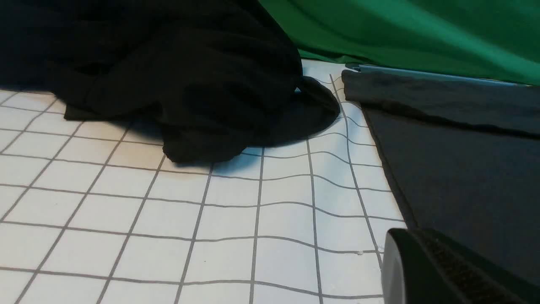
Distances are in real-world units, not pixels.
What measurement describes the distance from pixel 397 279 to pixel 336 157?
1.016 ft

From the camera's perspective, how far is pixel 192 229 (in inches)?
11.58

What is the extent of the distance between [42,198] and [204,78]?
163 mm

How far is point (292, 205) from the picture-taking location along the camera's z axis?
332 mm

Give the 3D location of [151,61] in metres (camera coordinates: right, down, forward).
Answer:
(-0.118, -0.094, 0.376)

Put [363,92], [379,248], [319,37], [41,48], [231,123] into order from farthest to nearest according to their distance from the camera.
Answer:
[319,37] > [363,92] > [41,48] > [231,123] > [379,248]

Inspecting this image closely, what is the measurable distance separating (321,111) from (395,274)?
14.09 inches

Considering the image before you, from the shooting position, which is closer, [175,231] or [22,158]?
[175,231]

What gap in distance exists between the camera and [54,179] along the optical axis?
0.322 meters

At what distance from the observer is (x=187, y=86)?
331 millimetres

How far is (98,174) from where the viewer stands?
13.09 inches

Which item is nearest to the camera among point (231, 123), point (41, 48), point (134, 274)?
point (134, 274)

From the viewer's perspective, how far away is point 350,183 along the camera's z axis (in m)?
0.371

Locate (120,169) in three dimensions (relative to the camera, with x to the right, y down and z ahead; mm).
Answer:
(-135, 12, 341)

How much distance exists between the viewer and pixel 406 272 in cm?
8.9

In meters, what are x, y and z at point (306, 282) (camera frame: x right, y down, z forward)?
(0.025, 0.089, 0.268)

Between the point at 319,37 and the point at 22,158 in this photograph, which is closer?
the point at 22,158

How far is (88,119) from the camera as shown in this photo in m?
0.398

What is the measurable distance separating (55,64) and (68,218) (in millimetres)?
209

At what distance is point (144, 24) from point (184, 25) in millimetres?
51

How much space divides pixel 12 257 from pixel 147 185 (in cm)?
10.8

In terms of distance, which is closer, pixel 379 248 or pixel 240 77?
pixel 379 248

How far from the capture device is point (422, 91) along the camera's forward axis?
20.88 inches
